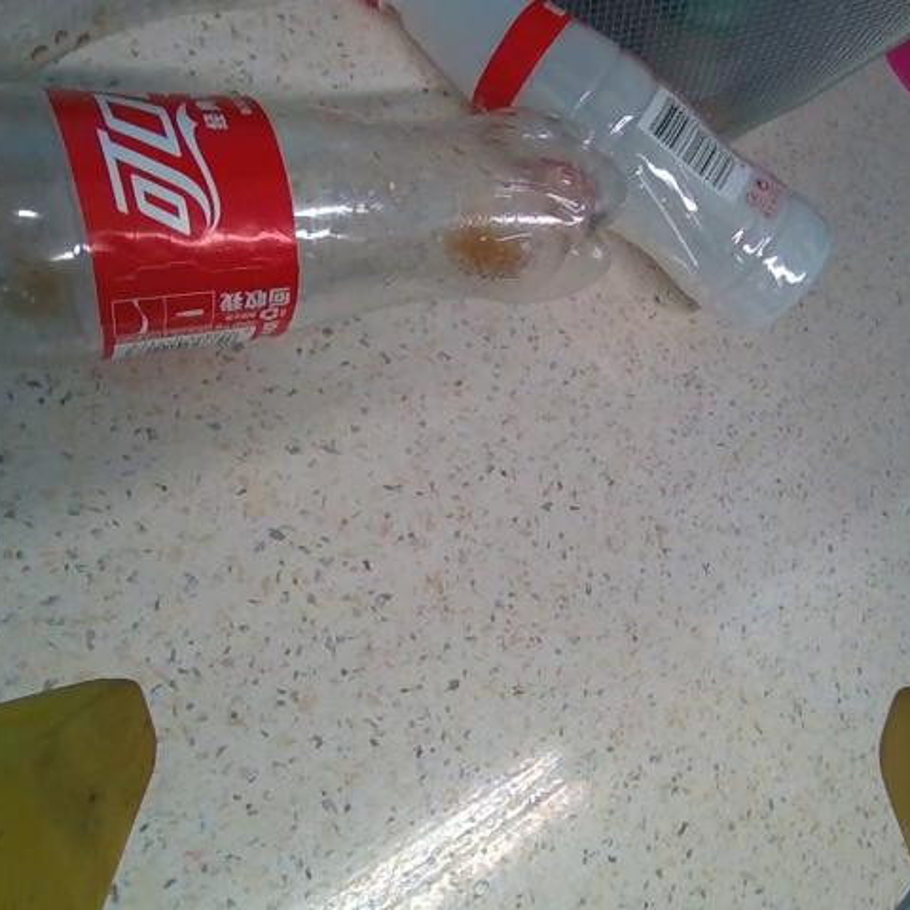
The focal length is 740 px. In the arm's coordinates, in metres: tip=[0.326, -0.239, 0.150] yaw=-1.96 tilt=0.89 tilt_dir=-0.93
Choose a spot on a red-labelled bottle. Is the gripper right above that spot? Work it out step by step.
Red-labelled bottle: at (182, 218)
Where the gripper would land: (254, 682)
Error right in the picture ≈ -0.040 m
Error up in the picture ≈ 0.099 m
Picture right, in the arm's axes = (cos(yaw), sin(yaw)) = (cos(-1.96), sin(-1.96)) = (-0.379, -0.925)
Picture up, in the arm's axes = (-sin(yaw), cos(yaw)) = (0.925, -0.379)
Move = error right * picture right + error up * picture up = -0.040 * (-0.379, -0.925) + 0.099 * (0.925, -0.379) = (0.107, -0.001) m
Target = tip + move = (0.326, -0.239) + (0.107, -0.001) = (0.433, -0.240) m
Length of the move = sqrt(0.107^2 + (-0.001)^2) = 0.107 m
Lined up (within 0.02 m)? 0.107 >= 0.02, so no
